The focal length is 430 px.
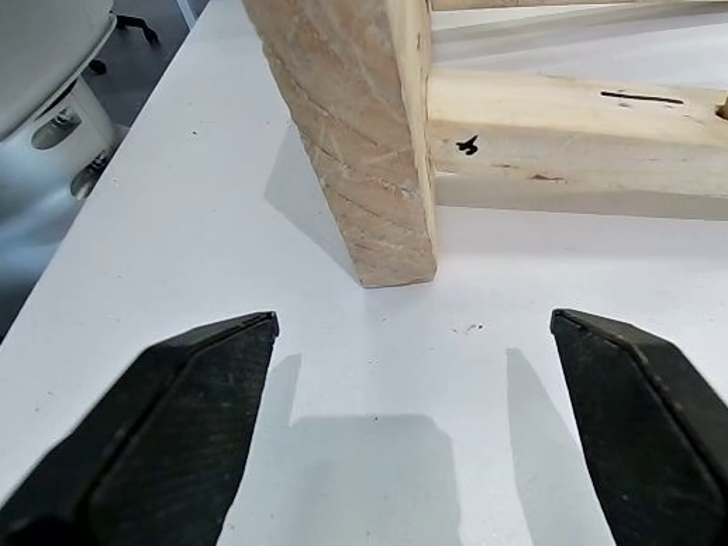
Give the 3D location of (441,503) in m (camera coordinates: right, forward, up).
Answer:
(0.019, 0.100, -0.056)

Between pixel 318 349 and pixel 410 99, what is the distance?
0.253 ft

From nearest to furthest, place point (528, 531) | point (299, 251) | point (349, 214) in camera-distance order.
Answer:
point (528, 531) < point (349, 214) < point (299, 251)

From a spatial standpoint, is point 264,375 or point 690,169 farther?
point 690,169

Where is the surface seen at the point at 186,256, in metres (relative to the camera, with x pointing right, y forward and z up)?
(-0.068, 0.175, 0.006)

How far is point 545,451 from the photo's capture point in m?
0.104

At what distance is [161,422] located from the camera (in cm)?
6.2

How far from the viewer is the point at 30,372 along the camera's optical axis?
150 millimetres

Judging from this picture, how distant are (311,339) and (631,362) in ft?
0.312

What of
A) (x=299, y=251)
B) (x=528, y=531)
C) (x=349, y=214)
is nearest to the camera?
(x=528, y=531)

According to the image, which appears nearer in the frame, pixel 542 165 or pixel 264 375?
pixel 264 375

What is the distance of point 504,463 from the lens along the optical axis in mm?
104

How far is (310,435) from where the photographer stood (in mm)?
117

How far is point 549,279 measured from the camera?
138 mm

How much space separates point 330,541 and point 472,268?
93 mm

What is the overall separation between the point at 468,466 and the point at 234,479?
5.7 cm

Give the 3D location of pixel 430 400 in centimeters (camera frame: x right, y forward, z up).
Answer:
(1.9, 11.8, -3.6)

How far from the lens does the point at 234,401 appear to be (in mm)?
83

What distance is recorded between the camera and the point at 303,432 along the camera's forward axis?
0.118 m

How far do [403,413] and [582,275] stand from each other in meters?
0.076

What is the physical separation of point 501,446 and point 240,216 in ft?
0.447

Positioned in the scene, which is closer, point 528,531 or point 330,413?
point 528,531

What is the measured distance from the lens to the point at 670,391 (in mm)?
57
